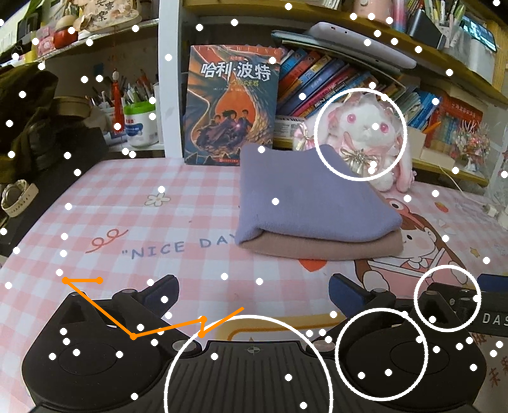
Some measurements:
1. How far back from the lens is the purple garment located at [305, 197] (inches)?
It's roughly 10.8 inches from the lens.
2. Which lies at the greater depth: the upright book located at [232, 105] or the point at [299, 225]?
The upright book located at [232, 105] lies farther out.
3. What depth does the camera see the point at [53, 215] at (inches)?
Its depth is about 11.2 inches.
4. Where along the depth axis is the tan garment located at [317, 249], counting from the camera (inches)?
Depth: 9.7 inches.
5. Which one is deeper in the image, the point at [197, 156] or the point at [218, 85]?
That's the point at [197, 156].
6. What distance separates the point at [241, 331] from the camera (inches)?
Estimated at 7.4 inches.
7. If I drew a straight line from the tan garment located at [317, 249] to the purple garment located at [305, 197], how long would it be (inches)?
Roughly 2.6 inches.
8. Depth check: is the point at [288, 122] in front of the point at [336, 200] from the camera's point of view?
No
